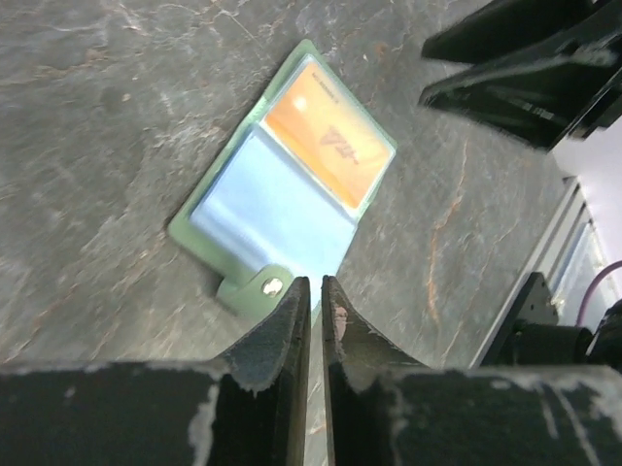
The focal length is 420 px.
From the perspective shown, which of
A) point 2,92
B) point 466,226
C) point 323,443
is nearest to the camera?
point 2,92

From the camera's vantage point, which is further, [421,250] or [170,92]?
[421,250]

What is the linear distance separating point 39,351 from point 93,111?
0.109m

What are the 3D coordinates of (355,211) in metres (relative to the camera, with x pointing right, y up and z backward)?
(0.030, 0.015, -0.284)

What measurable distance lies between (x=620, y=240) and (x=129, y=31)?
2.196ft

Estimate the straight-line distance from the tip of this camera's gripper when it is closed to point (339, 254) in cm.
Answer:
12.3

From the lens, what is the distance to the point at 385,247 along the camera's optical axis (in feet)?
1.026

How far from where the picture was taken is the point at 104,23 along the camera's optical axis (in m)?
0.204

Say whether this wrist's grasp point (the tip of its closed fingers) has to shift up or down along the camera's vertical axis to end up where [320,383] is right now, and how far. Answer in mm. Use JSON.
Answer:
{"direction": "down", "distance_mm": 75}

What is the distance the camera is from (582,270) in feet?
1.810

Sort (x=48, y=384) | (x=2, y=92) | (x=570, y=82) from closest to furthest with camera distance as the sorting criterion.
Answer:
1. (x=48, y=384)
2. (x=2, y=92)
3. (x=570, y=82)

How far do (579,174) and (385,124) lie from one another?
405mm

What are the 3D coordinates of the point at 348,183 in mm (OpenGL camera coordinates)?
(25, 33, -281)

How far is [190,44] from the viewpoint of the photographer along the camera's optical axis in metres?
0.232

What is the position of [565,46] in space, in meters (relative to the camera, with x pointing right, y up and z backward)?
(0.121, 0.089, -0.195)

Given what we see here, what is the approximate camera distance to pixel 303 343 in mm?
93

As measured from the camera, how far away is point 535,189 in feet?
1.614

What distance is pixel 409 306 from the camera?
1.062 feet

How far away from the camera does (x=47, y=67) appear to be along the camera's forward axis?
7.35 inches

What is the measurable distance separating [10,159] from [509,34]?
0.872 ft

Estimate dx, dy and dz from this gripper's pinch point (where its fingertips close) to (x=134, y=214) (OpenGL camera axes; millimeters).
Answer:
(-86, 28, -54)

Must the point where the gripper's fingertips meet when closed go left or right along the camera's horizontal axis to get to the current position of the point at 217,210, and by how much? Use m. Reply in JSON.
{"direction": "left", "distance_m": 0.051}

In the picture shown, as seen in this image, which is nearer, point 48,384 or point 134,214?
point 48,384

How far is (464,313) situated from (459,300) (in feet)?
0.043

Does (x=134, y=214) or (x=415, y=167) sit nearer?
(x=134, y=214)

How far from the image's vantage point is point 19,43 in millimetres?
181
